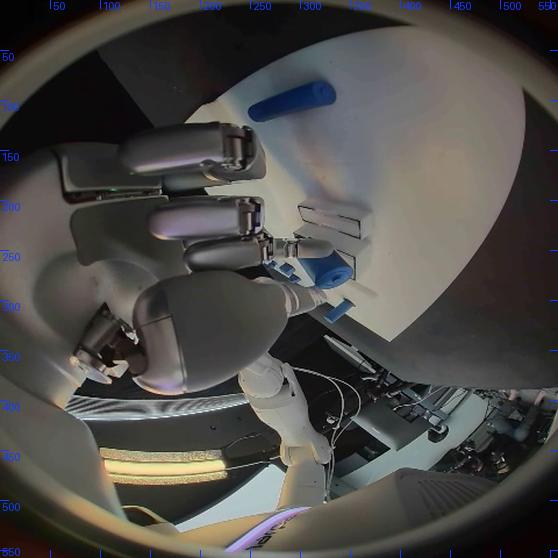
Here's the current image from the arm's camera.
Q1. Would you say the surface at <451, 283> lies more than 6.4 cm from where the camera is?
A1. yes

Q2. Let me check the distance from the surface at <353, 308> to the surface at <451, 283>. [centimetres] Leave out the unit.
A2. 18.6

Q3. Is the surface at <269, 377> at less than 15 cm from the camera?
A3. no

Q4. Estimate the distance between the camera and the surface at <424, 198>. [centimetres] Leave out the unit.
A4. 6.9

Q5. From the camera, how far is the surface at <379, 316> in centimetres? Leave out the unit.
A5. 22.7

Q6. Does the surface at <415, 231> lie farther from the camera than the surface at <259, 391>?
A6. no

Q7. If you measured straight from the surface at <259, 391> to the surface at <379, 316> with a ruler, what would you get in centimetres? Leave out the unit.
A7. 25.3

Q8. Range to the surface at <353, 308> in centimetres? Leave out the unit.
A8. 27.3

